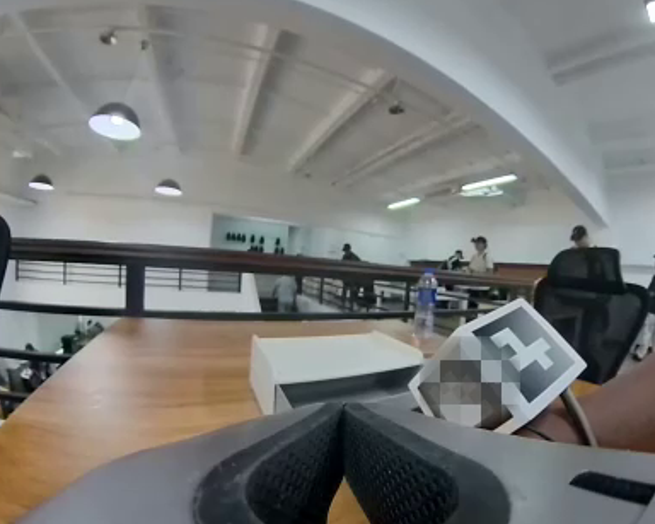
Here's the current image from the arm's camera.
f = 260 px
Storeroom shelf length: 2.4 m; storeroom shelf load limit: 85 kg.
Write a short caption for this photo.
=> A gripper's view across a wooden table in a bright, high-ceilinged workspace.
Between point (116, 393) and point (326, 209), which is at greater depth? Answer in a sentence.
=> Point (326, 209) sits farther back.
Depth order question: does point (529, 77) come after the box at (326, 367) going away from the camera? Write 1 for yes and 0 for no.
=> 1
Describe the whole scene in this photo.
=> A wooden table with a white box and a plastic bottle on it stands beside a dark railing in a large, white-walled room. Lamps and lights hang from the beamed ceiling, and several people are visible in the background. Dark gripper parts fill the bottom of the view, with a partly blurred white and grey item near the right.
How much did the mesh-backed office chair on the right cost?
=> The photo can't tell me what the chair cost.
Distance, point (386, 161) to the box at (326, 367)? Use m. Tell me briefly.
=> Roughly 5.38 meters in a straight line.
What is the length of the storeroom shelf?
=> 2.4 m
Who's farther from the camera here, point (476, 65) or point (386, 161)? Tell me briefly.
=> Looks like point (386, 161).
